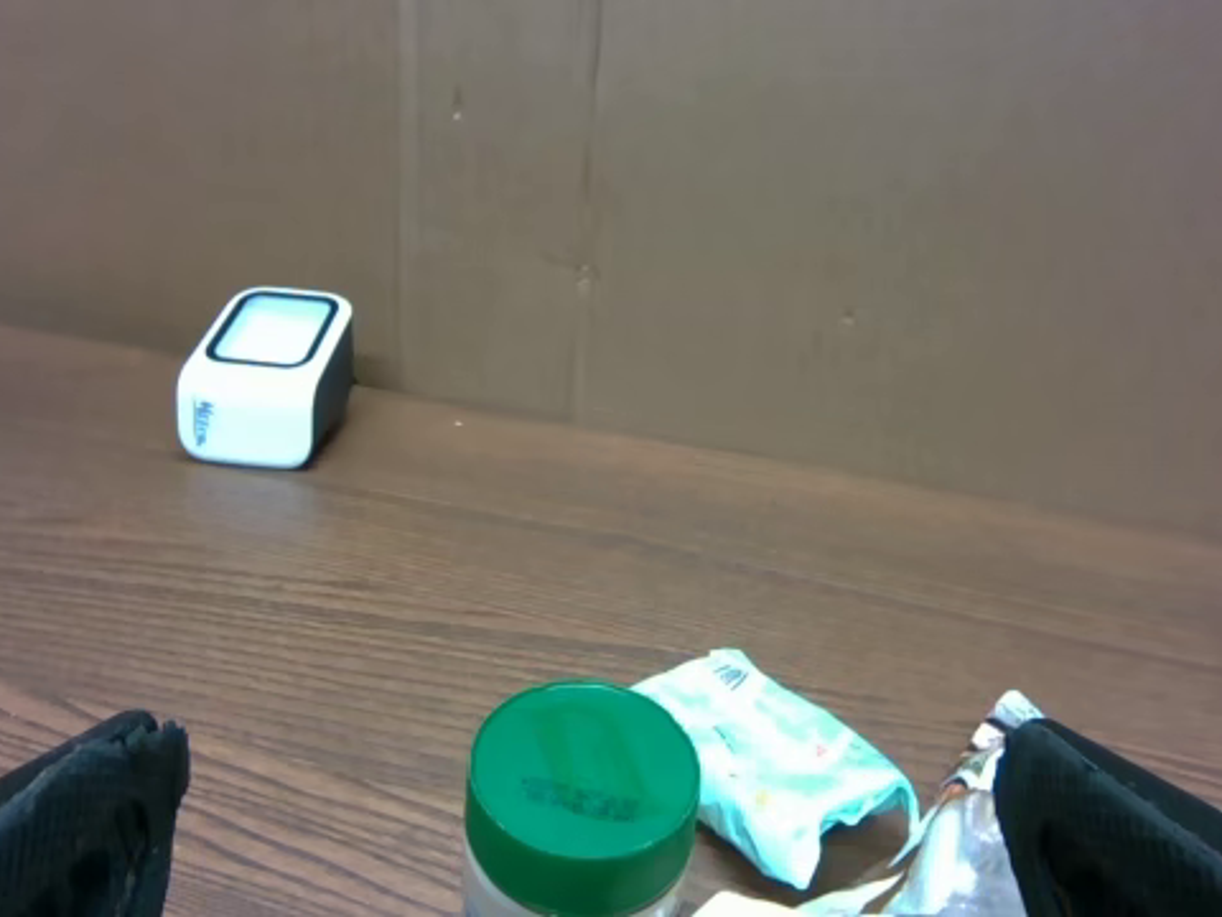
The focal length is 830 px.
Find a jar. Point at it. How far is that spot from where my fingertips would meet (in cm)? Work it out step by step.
Where the fingertips would meet: pixel (604, 759), depth: about 9.5 cm
Jar: pixel (581, 775), depth: about 22.4 cm
Ahead = object depth - fingertip depth = 22.4 - 9.5 = 12.9 cm
Right of the fingertips: about -0.7 cm
Down from the fingertips: about 5.2 cm
Straight-line distance = sqrt(ahead^2 + right^2 + down^2) = sqrt(12.9^2 + (-0.7)^2 + 5.2^2) = 13.9 cm
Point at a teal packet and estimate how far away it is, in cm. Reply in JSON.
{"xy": [798, 778], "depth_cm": 30.3}
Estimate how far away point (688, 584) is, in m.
0.464
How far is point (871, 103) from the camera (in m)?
0.519
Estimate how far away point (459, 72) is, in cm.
57.4
